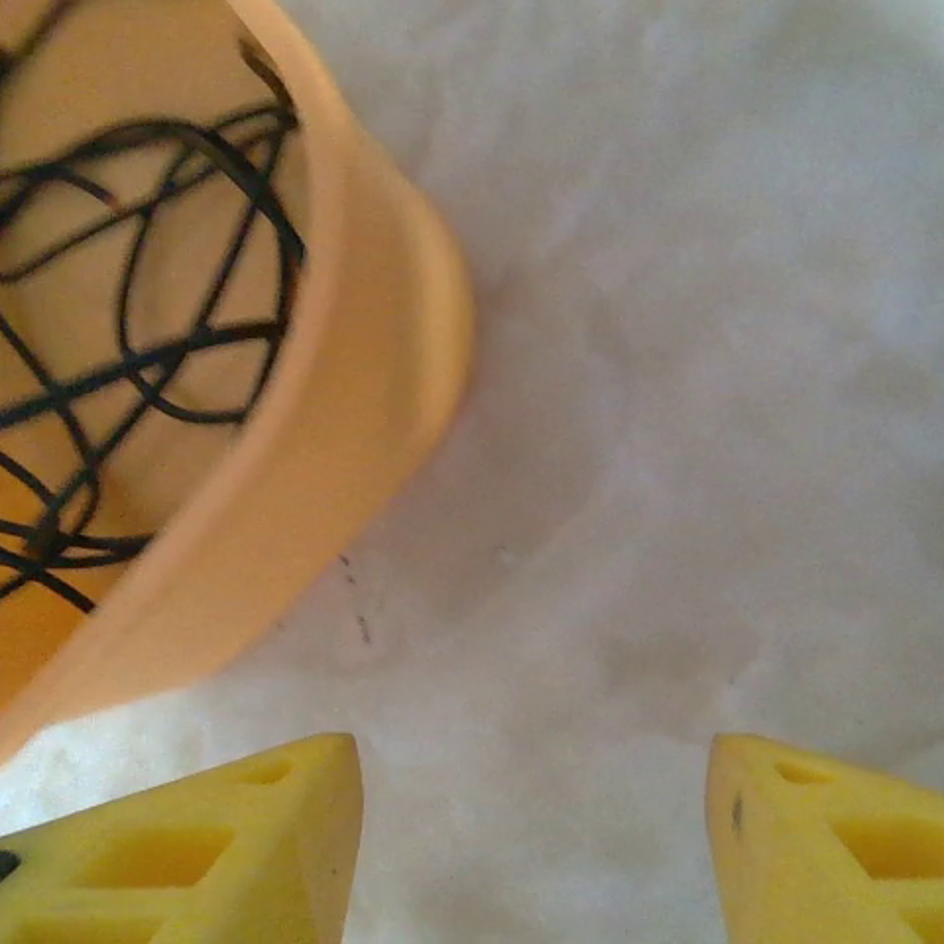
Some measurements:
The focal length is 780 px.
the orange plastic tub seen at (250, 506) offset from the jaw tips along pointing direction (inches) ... 1.4
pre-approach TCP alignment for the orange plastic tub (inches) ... left 1.7; up 0.7
